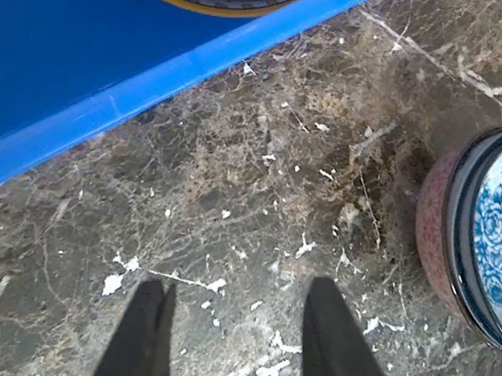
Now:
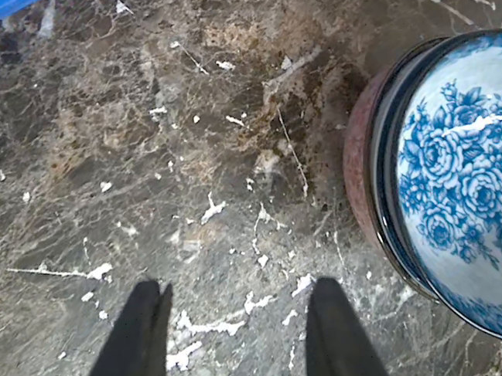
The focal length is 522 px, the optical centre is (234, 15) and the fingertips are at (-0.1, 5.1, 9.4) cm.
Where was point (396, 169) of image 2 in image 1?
[471, 230]
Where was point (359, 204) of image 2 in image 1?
[433, 257]
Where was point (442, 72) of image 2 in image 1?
out of view
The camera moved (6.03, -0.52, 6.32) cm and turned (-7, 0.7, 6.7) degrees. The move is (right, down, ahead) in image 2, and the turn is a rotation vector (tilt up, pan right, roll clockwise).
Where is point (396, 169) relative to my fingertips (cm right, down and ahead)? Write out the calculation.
Same point in image 1: (471, 230)
Lens distortion: small
With the camera's turn undone = (471, 230) rotated by (7, -0.7, -6.7) degrees = (473, 131)
Parallax in x = 473 - 396 = 77 px
Pixels from centre = 473 - 234 = 239 px
Depth = (focal length * move right - pixels from centre * move ahead) / parallax = (522 * 6.03 - 239 * 6.32) / 77 = (3147.66 - 1510.48) / 77 = 1637.18 / 77 = 21.3 cm
Right of the camera ~ 6.6 cm
Down from the camera ~ 5.9 cm
Offset = (right, down, depth) - fingertips = (6.6, 5.9, 21.3) - (-0.1, 5.1, 9.4) = (6.7, 0.8, 11.9) cm
Between the fingers? no
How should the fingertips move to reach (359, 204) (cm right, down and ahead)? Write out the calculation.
Same point in image 1: (433, 257)
Lens distortion: small
With the camera's turn undone = (433, 257) rotated by (7, -0.7, -6.7) degrees = (439, 160)
Parallax in x = 439 - 359 = 80 px
Pixels from centre = 439 - 234 = 205 px
Depth = (focal length * move right - pixels from centre * move ahead) / parallax = (522 * 6.03 - 205 * 6.32) / 80 = (3147.66 - 1295.6) / 80 = 1852.06 / 80 = 23.2 cm
Right of the camera ~ 5.5 cm
Down from the camera ~ 7.8 cm
Offset = (right, down, depth) - fingertips = (5.5, 7.8, 23.2) - (-0.1, 5.1, 9.4) = (5.6, 2.7, 13.8) cm
Between the fingers? no
